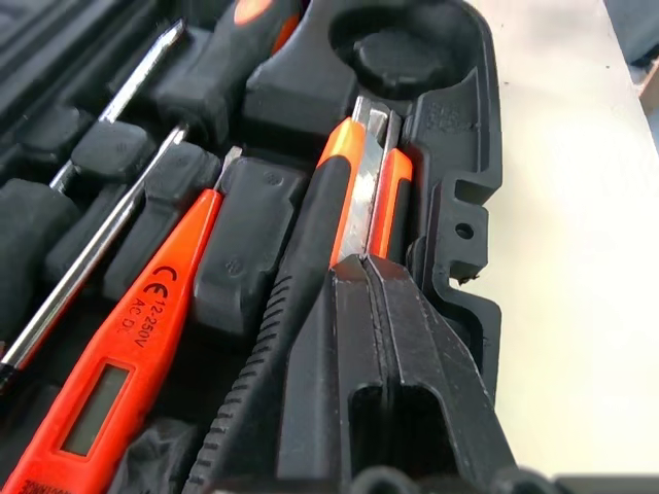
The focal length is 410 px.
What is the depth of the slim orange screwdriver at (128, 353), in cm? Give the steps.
Actual span ~ 1.7 cm
Opposite edges: (95, 334), (166, 376)
Span in pixels = sqrt((166 - 95)**2 + (376 - 334)**2) = 82 px
Depth = focal length * actual span / span in pixels = 410 * 1.7 / 82 = 8.5 cm
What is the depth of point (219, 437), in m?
0.069
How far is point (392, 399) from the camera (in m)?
0.057
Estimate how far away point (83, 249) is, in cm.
9.8
